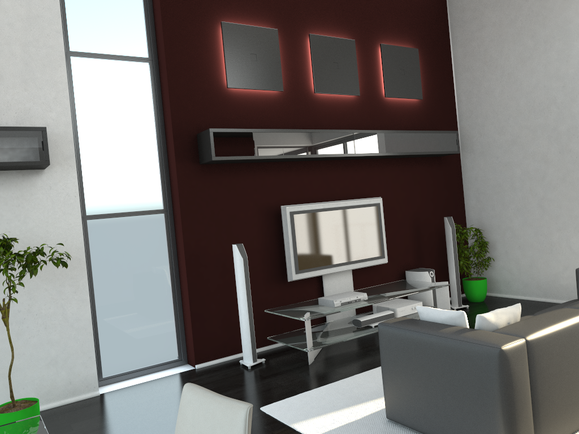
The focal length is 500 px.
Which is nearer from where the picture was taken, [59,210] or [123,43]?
[59,210]

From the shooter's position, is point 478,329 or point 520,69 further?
point 520,69

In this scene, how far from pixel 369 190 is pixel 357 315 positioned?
1525mm

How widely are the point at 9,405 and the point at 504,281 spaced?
585cm

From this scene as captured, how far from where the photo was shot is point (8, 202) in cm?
406

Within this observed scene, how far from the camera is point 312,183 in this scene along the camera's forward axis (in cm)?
572

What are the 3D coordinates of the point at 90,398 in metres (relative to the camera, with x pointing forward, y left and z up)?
(4.29, 1.70, -1.55)

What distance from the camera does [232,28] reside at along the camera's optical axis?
5.17 metres

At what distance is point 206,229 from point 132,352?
1.36 m

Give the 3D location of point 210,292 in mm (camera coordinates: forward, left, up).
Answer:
(4984, 790, -750)

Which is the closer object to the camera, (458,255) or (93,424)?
(93,424)

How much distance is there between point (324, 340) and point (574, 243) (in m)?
3.32

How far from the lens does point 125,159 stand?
4.80 metres

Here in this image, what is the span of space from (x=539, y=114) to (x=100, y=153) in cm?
509

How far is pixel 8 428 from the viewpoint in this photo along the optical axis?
1876 mm

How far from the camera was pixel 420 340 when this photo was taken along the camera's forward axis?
2.96 metres

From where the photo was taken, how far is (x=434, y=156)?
675cm

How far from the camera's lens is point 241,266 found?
4756 mm

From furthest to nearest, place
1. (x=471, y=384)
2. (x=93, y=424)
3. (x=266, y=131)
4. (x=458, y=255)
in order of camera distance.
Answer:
(x=458, y=255), (x=266, y=131), (x=93, y=424), (x=471, y=384)

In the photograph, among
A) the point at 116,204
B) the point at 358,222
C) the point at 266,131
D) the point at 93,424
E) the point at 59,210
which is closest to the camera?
the point at 93,424

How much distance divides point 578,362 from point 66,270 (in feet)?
12.6

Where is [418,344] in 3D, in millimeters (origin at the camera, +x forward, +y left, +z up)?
(2971, -762, -759)

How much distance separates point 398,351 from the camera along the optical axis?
3.10 meters
